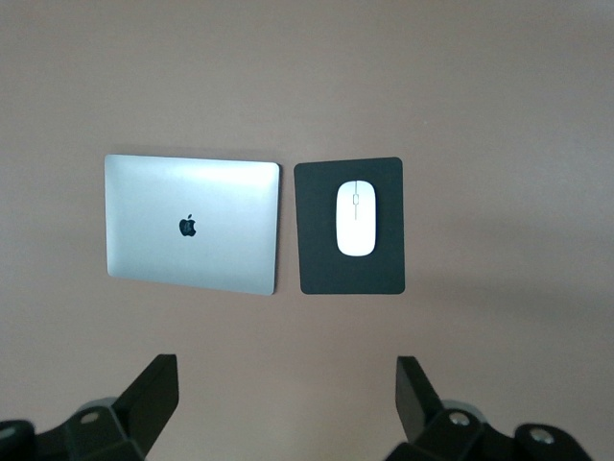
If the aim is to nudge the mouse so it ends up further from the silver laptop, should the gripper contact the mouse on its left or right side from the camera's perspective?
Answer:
left
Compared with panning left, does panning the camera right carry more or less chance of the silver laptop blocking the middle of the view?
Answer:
less
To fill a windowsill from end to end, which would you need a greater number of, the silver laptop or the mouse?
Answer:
the mouse
